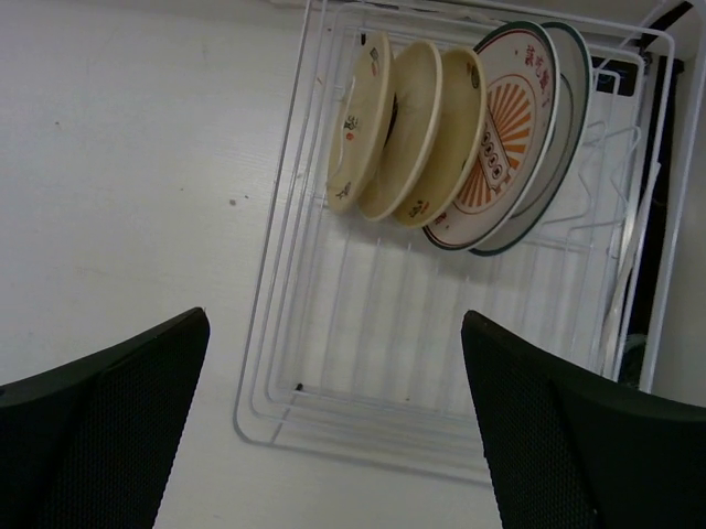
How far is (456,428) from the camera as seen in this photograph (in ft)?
1.444

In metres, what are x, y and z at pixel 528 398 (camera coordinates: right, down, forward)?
(0.038, 0.027, 0.092)

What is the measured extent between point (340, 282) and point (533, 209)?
0.213 m

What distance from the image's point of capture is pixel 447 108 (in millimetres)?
362

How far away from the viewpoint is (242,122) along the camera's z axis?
1.477 feet

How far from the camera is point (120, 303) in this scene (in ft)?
1.481

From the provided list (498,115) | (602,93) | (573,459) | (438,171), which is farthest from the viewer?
(602,93)

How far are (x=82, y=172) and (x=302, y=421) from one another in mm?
351

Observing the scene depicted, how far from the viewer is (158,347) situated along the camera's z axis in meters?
0.110

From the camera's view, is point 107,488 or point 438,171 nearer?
point 107,488

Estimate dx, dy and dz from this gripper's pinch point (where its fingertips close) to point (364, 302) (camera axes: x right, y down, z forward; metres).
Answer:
(0.018, 0.016, 0.294)

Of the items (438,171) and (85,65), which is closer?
(438,171)

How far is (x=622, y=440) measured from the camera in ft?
0.198

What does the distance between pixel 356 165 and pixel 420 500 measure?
34.0 centimetres

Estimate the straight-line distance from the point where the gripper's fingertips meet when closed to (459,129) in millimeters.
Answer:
250

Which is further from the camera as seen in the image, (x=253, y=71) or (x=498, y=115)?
(x=253, y=71)

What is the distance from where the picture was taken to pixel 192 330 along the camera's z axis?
0.437ft

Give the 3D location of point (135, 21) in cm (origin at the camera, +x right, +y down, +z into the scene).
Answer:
(-23.3, -26.6, 45.5)

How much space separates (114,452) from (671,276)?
514 millimetres

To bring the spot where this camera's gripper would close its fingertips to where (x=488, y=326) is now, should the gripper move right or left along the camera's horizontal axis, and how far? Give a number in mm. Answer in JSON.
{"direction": "right", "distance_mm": 45}

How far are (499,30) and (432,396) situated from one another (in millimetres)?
336

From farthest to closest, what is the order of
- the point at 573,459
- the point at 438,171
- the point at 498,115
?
the point at 438,171 > the point at 498,115 > the point at 573,459

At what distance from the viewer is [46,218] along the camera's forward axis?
0.455 m

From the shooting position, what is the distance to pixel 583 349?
43.7 cm

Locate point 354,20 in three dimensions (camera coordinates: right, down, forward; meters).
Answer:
(0.001, -0.261, 0.446)

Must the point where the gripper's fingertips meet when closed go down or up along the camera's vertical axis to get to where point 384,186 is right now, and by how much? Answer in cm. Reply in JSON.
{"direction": "up", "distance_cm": 8.7}

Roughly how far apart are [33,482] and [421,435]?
1.361ft
